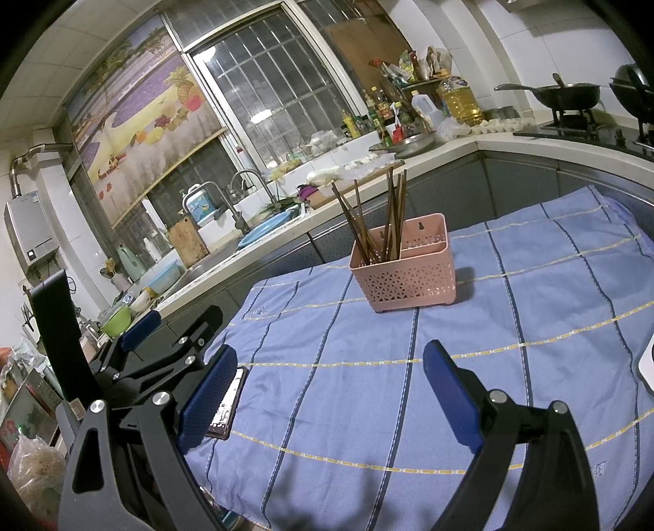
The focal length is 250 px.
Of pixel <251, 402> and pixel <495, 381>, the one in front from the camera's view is pixel <495, 381>.
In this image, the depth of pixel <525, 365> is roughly 22.3 centimeters.
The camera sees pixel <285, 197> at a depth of 121.5 centimeters.
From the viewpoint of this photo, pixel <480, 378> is 25.1 centimeters away.
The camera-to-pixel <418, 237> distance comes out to 41.1 centimeters.
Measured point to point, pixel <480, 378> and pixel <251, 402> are 37.2 centimeters apart.
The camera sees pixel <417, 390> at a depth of 28.7 centimeters.
